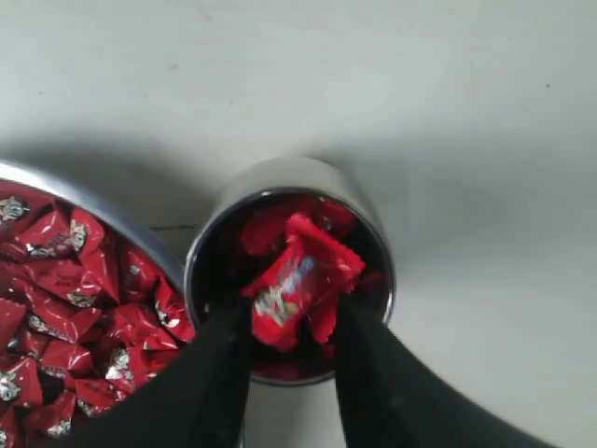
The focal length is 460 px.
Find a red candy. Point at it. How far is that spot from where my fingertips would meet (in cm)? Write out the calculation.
Where the fingertips would meet: at (295, 326), depth ≈ 12.0 cm
Red candy: at (20, 382), depth ≈ 21.7 cm
Forward = object depth − fingertip depth = 21.7 − 12.0 = 9.7 cm
Right of the fingertips ≈ -12.9 cm
Down from the fingertips ≈ 5.1 cm
Straight-line distance = √(forward² + right² + down²) = √(9.7² + (-12.9)² + 5.1²) = 16.9 cm
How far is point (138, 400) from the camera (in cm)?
7.0
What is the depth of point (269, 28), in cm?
20.3
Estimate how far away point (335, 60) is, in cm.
20.5
